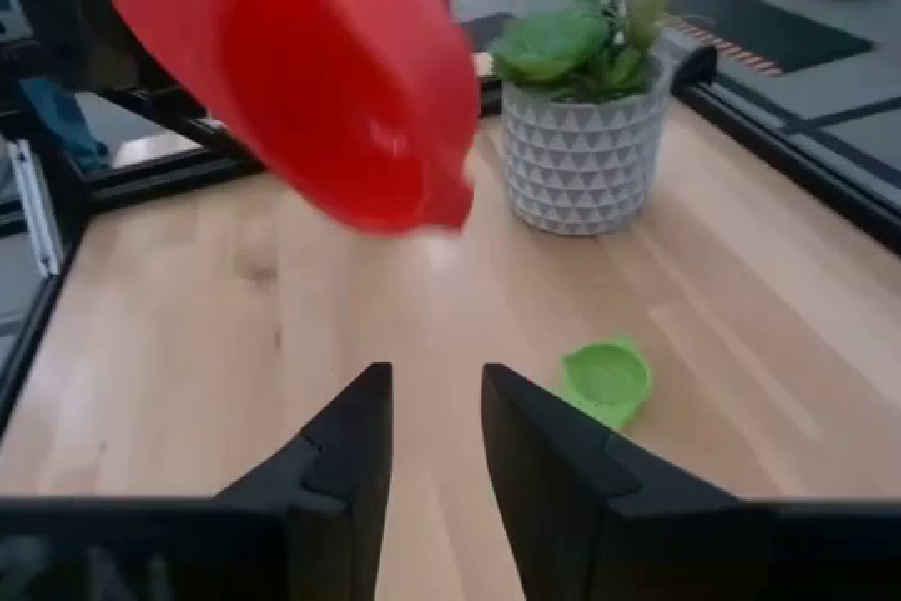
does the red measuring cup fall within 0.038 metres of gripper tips no
